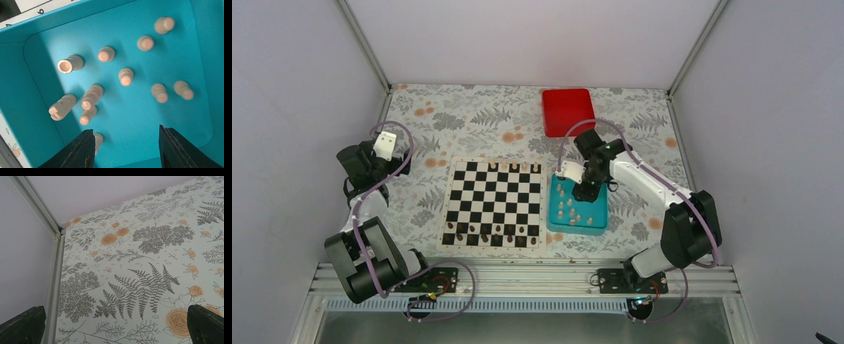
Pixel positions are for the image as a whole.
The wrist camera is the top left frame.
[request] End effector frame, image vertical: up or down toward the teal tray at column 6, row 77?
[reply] up
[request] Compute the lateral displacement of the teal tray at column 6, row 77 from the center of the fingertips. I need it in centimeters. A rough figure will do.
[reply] 11 cm left
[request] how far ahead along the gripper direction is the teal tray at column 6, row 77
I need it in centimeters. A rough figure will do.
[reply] approximately 5 cm
